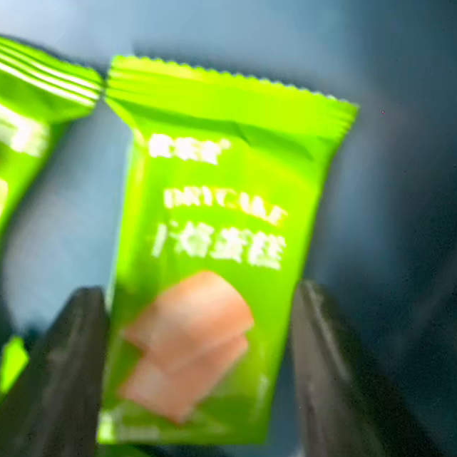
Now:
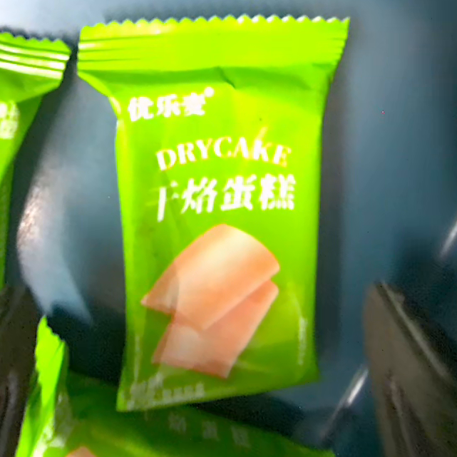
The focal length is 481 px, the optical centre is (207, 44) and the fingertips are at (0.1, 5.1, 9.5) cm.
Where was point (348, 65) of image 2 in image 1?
[346, 145]
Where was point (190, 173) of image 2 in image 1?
[191, 216]
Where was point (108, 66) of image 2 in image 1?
[136, 99]
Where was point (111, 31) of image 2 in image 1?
[143, 66]
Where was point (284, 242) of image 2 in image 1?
[263, 300]
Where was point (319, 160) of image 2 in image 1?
[310, 228]
